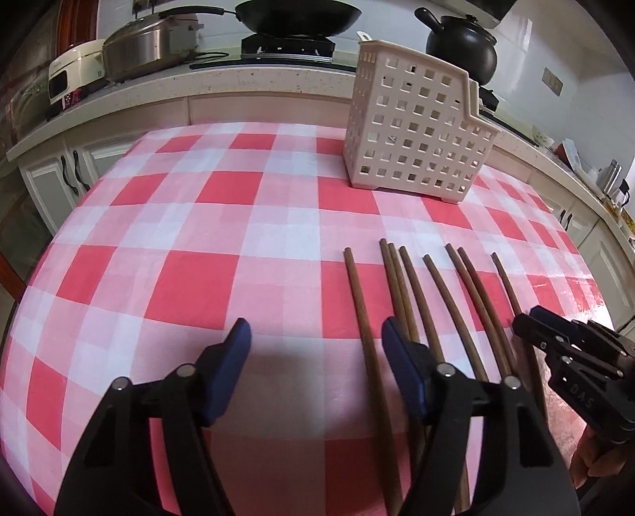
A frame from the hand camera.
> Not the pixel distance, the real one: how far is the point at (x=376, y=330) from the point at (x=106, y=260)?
Roughly 0.210 m.
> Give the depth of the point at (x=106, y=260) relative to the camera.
Roughly 0.144 m.
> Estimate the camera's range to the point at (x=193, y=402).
Roughly 0.061 m.
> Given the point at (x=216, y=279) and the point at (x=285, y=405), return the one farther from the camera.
The point at (x=216, y=279).
